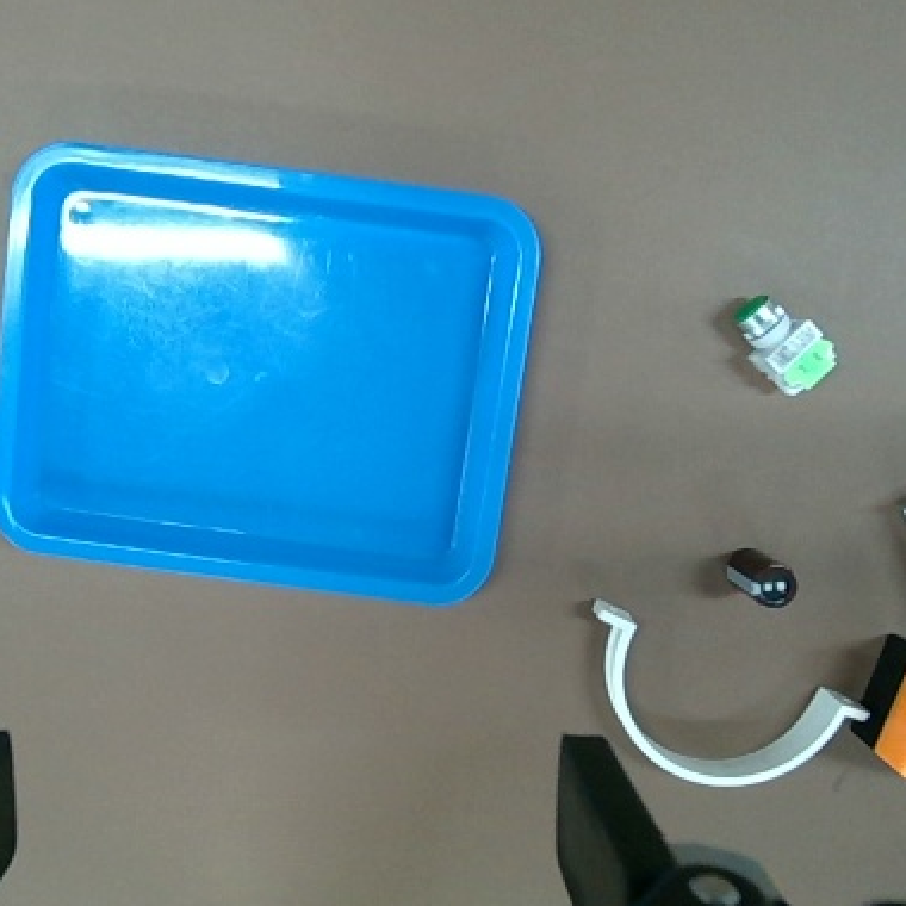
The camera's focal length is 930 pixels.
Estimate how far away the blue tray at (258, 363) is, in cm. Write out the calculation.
Physical span ≈ 33.0 cm
Edges: (1, 341), (515, 406)
Span in the image = √((515 - 1)² + (406 - 341)²) = 518 px
Depth = focal length · physical span / span in the image = 930 · 33.0 / 518 = 59.2 cm
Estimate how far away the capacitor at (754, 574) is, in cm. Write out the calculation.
Physical span ≈ 4.7 cm
Edges: (728, 559), (792, 596)
Span in the image = √((792 - 728)² + (596 - 559)²) = 74 px
Depth = focal length · physical span / span in the image = 930 · 4.7 / 74 = 59.1 cm
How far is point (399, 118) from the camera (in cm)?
59.1
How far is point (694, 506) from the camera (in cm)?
62.3
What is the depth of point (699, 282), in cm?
60.3
